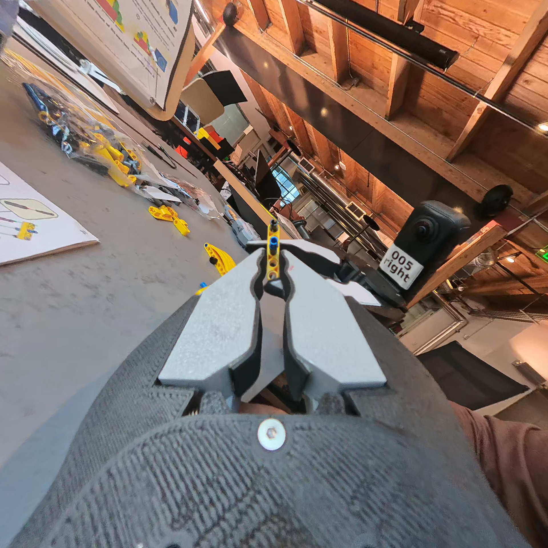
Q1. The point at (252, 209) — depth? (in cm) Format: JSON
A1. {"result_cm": 81.0}

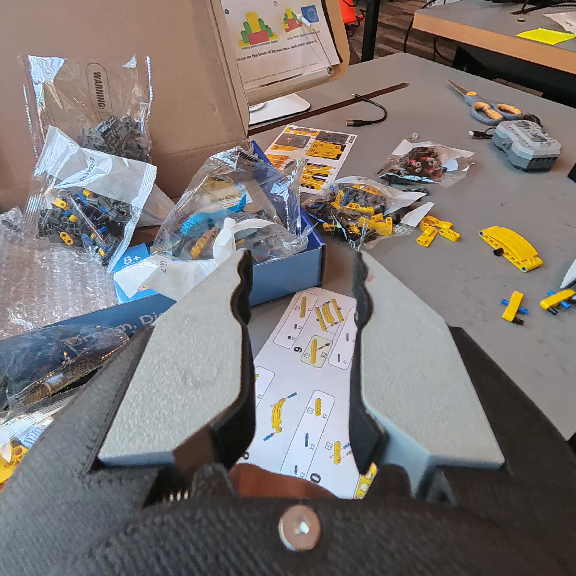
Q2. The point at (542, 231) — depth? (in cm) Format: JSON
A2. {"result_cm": 40.6}

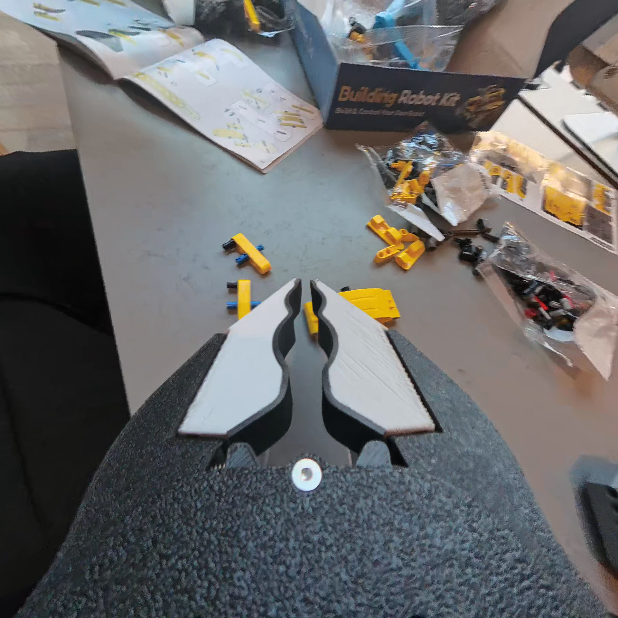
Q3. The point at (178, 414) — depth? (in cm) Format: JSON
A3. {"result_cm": 6.7}

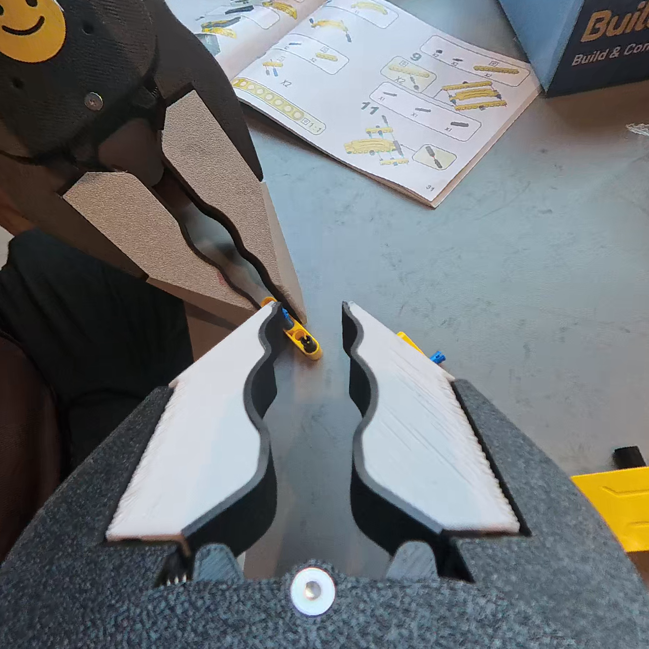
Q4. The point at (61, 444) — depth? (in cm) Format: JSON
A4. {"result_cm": 27.4}

